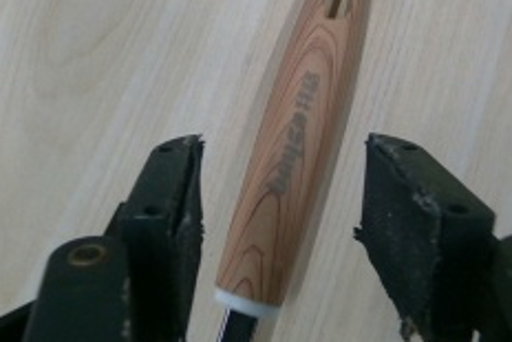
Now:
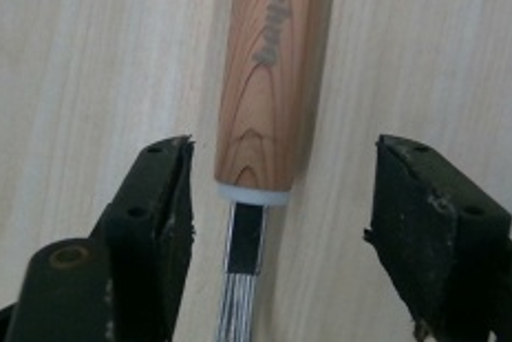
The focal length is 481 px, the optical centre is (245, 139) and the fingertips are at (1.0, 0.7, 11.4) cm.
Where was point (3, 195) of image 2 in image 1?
[22, 266]
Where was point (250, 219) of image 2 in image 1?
[241, 328]
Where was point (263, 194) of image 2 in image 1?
[256, 306]
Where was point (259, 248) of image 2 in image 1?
out of view
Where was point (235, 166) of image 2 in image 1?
[235, 276]
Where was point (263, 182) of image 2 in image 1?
[258, 293]
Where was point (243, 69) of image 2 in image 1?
[256, 194]
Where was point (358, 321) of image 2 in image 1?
out of view
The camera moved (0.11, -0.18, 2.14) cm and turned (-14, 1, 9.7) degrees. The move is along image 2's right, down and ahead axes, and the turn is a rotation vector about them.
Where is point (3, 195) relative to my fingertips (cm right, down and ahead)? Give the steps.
In image 1: (22, 266)
Lens distortion: small
Corrected for the turn = (22, 266) rotated by (14, -1, -9.7) degrees = (35, 181)
Shift in x = 35 − 3 = 32 px
Pixels from centre = 35 − 245 = -210 px
Depth = (focal length × move right − pixels from centre × move ahead) ÷ shift = (481 × 0.11 − (-210) × 2.14) ÷ 32 = (52.91 − (-449.4)) ÷ 32 = 502.31 ÷ 32 = 15.7 cm
Right of the camera = (x − centre x) × depth ÷ focal length = (3 − 245) × 15.7 ÷ 481 = -7.9 cm
Down from the camera = (y − centre y) × depth ÷ focal length = (195 − 139) × 15.7 ÷ 481 = 1.8 cm
Offset = (right, down, depth) − fingertips = (-7.9, 1.8, 15.7) − (1.0, 0.7, 11.4) = (-8.9, 1.1, 4.3) cm
Would the fingertips close on that exact spot? no
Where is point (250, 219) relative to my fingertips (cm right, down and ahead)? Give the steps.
In image 1: (241, 328)
Lens distortion: small
Corrected for the turn = (241, 328) rotated by (14, -1, -9.7) degrees = (253, 201)
Shift in y = 201 − 219 = -18 px
Pixels from centre = 201 − 139 = 62 px
Depth = (focal length × move down − pixels from centre × move ahead) ÷ shift = (481 × (-0.18) − 62 × 2.14) ÷ (-18) = (-86.58 − 132.68) ÷ (-18) = -219.26 ÷ (-18) = 12.2 cm
Right of the camera = (x − centre x) × depth ÷ focal length = (250 − 245) × 12.2 ÷ 481 = 0.1 cm
Down from the camera = (y − centre y) × depth ÷ focal length = (219 − 139) × 12.2 ÷ 481 = 2.0 cm
Offset = (right, down, depth) − fingertips = (0.1, 2.0, 12.2) − (1.0, 0.7, 11.4) = (-0.9, 1.3, 0.8) cm
Would the fingertips close on that exact spot? maybe
